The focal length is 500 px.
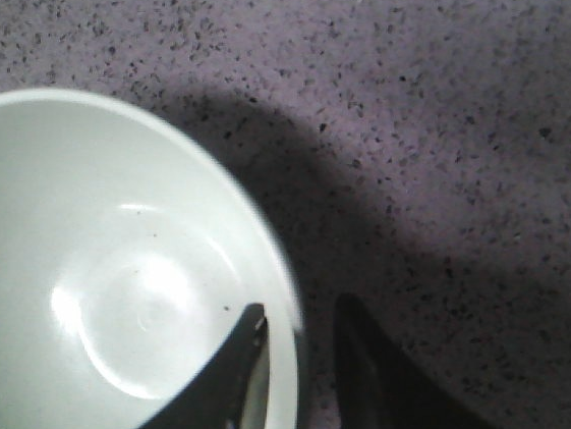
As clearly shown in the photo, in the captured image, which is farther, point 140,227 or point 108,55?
point 108,55

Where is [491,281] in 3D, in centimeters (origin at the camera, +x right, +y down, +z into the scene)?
(6.3, 2.0, 15.3)

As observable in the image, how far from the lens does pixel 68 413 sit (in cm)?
16.9

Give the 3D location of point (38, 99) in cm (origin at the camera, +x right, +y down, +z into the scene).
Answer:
(-5.6, -2.6, 11.6)

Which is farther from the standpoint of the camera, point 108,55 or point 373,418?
point 108,55

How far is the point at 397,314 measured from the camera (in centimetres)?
15.9

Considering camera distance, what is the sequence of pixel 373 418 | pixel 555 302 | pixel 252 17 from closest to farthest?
pixel 373 418
pixel 555 302
pixel 252 17

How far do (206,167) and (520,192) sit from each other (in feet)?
0.310

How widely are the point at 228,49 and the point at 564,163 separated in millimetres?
113

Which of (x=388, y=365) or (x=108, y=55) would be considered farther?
(x=108, y=55)

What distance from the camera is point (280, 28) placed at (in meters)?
0.168

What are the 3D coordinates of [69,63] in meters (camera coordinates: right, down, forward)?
(-0.079, -0.055, 0.186)

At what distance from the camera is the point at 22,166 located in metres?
0.141

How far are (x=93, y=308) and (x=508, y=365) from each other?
134 millimetres

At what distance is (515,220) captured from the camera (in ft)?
0.495

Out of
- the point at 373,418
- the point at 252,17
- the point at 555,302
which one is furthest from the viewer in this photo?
the point at 252,17

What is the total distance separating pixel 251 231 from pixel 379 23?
0.267 feet

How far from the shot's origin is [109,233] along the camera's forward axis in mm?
165

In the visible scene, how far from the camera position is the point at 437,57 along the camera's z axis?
0.156m

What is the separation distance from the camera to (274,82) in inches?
6.62

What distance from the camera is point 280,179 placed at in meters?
0.168

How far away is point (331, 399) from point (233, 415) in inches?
3.96
